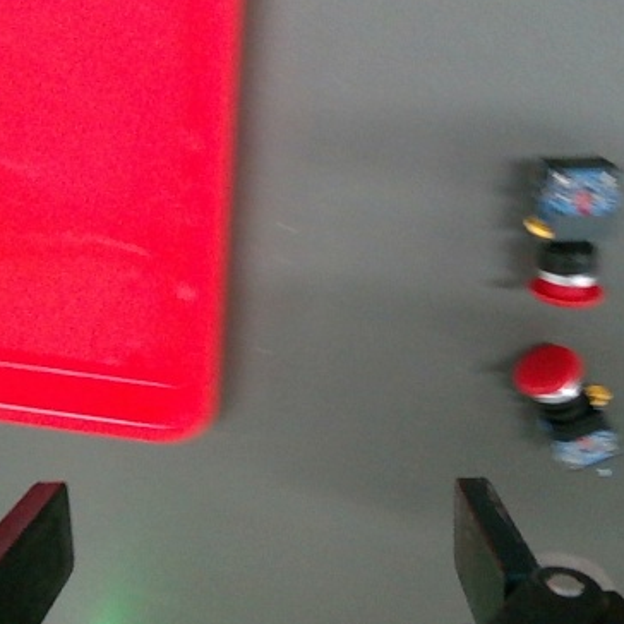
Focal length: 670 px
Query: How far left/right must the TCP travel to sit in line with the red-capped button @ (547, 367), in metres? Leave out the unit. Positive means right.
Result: 0.154
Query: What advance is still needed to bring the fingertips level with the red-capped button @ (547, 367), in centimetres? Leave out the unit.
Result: 23.3
